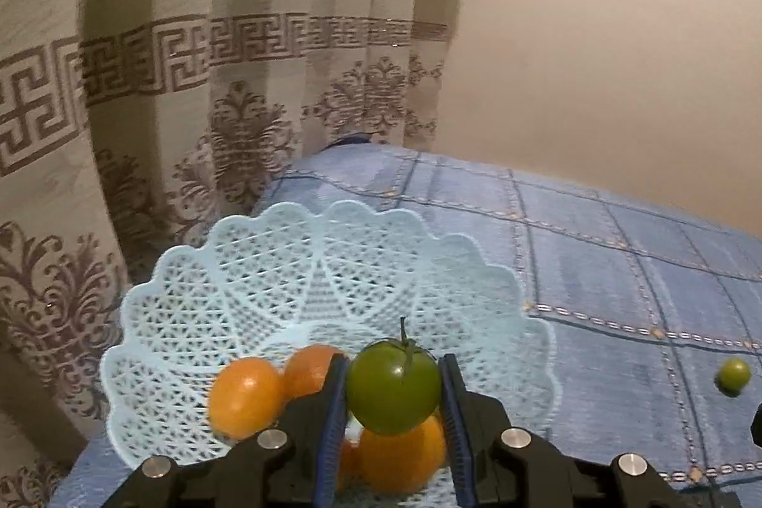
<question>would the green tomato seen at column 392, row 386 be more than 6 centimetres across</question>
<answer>No</answer>
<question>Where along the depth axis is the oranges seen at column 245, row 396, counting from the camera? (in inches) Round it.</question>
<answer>The depth is 6 inches.</answer>
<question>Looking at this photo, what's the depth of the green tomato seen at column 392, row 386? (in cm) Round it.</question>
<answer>10 centimetres from the camera.</answer>
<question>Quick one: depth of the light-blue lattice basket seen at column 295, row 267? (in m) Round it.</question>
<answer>Close to 0.25 metres.</answer>
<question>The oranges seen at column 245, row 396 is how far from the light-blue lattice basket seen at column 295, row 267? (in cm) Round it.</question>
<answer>It's about 11 centimetres.</answer>
